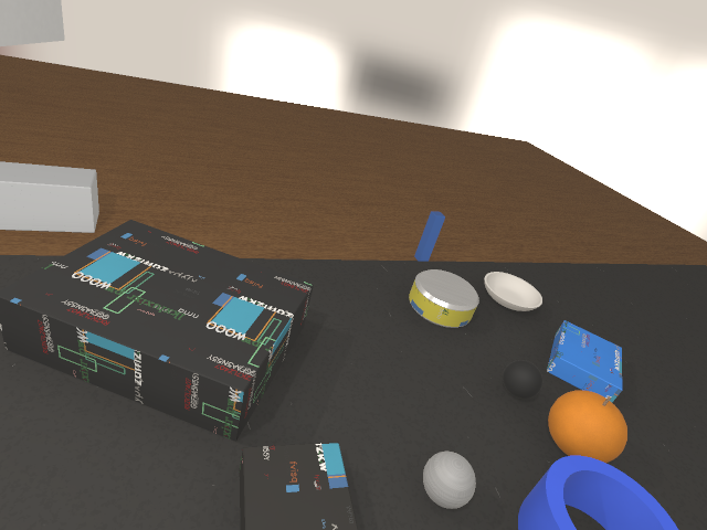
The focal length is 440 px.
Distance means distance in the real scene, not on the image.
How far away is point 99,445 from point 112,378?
0.168 feet

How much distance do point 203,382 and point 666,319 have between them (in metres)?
0.726

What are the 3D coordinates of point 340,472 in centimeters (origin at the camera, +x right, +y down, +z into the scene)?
(-0.9, 14.9, 31.5)

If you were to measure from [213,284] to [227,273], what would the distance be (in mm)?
23

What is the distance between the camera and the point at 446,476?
0.325 meters

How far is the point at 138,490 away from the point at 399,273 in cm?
41.6

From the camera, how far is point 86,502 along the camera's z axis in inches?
11.23

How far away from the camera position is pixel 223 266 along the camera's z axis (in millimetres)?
436

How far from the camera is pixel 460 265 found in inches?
27.21

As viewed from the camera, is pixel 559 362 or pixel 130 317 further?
pixel 559 362

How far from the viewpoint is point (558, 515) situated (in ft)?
1.004

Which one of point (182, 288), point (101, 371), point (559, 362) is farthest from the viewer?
point (559, 362)

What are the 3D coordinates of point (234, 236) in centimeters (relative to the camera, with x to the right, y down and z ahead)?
(-59.1, -14.0, 217.3)

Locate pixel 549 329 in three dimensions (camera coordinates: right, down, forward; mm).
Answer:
(268, 88, 597)

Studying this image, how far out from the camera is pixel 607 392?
49.0 centimetres

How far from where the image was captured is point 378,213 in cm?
282.8

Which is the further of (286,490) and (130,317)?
(130,317)

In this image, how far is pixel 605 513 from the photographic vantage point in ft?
1.174

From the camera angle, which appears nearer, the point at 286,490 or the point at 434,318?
the point at 286,490

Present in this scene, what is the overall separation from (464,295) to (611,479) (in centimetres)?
25.1

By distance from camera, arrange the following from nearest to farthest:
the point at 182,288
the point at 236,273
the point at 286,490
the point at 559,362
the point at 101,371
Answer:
the point at 286,490
the point at 101,371
the point at 182,288
the point at 236,273
the point at 559,362

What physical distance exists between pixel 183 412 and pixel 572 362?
41.5 cm

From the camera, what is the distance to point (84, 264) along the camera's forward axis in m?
0.389
